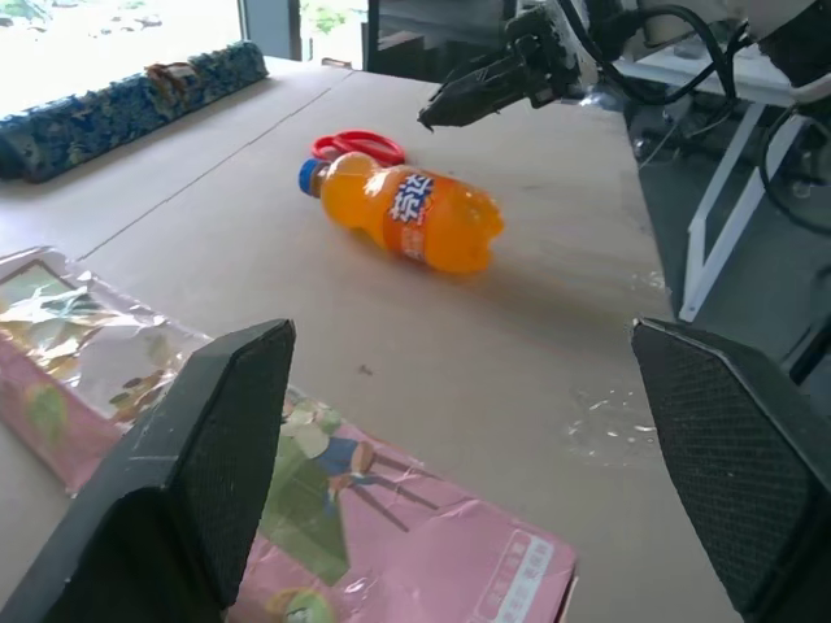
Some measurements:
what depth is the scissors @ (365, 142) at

49.0 centimeters.

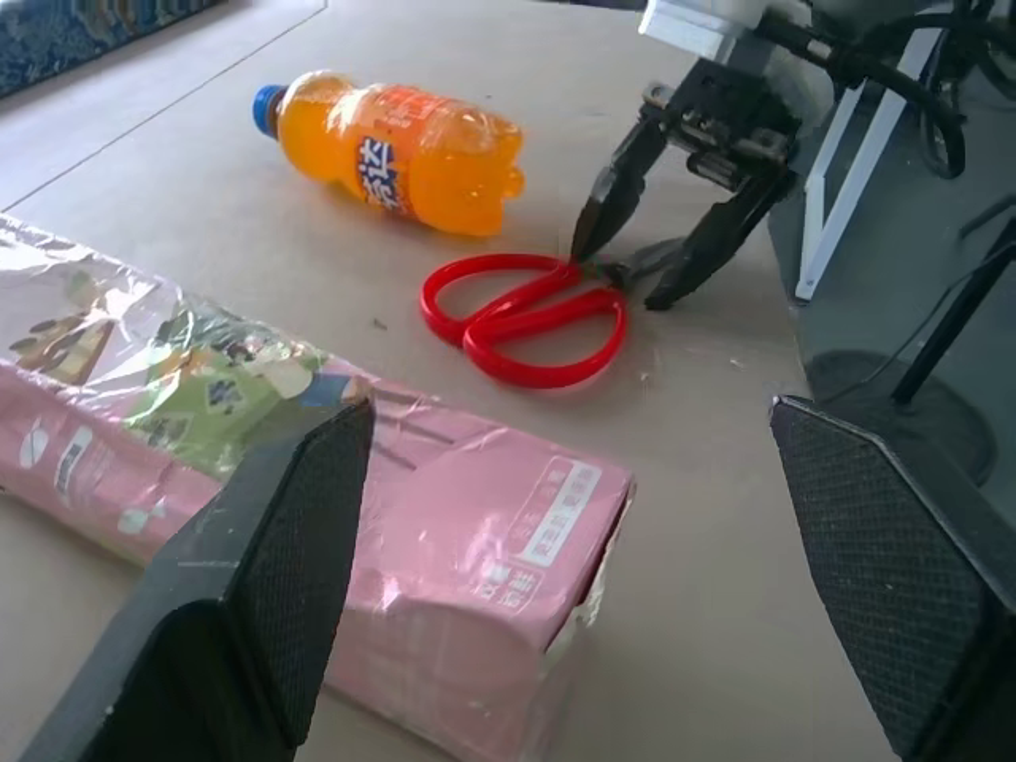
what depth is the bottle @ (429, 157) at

28.2 centimeters.

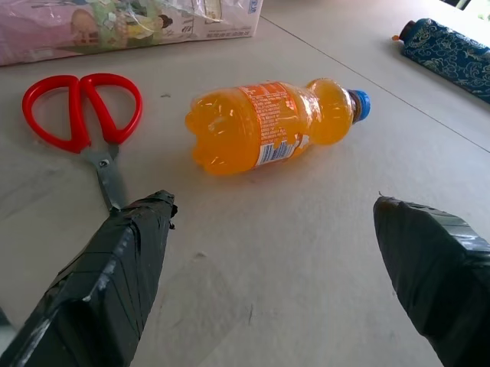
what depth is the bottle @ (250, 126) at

18.5 centimeters.

